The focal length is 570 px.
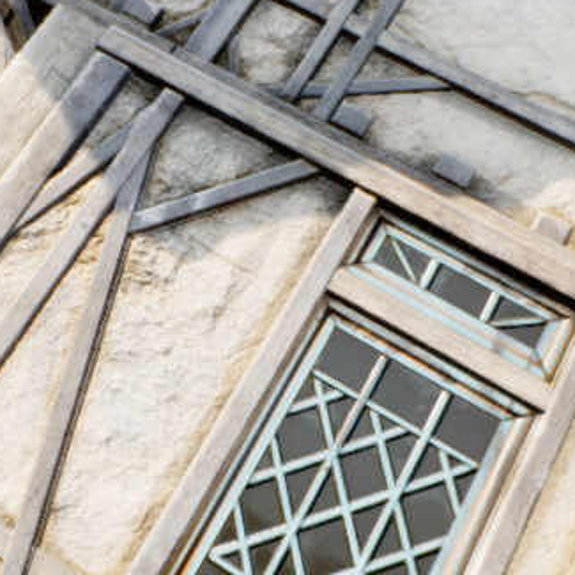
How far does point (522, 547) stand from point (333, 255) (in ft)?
4.06

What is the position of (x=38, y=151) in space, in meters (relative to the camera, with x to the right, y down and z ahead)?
(-1.02, -0.55, 2.22)

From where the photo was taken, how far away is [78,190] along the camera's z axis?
7.33 ft

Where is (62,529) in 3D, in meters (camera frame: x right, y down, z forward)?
(-0.79, 0.85, 1.82)

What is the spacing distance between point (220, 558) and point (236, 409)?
52 centimetres

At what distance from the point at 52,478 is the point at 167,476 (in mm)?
409

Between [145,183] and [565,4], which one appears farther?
[565,4]

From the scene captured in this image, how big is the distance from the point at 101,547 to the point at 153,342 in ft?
2.49

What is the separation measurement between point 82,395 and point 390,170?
1505mm

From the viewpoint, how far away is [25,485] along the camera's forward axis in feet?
6.05

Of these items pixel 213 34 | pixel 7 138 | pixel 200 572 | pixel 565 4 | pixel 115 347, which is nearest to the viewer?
pixel 200 572

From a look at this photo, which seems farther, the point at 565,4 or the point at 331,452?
the point at 565,4

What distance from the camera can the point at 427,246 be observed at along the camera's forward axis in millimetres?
2408

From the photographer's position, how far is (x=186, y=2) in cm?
274

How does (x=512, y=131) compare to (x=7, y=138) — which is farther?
(x=512, y=131)

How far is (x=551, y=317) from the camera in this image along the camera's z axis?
2398 mm

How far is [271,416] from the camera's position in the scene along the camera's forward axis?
2082 millimetres

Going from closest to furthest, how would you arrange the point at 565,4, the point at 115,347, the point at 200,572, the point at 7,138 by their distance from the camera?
the point at 200,572 → the point at 115,347 → the point at 7,138 → the point at 565,4

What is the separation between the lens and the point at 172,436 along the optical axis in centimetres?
199

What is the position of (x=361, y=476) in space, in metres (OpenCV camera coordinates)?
(0.25, 0.69, 2.07)

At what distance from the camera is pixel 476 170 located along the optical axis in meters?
2.69

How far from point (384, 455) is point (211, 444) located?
25.0 inches

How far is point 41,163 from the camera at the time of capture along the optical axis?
2201 mm
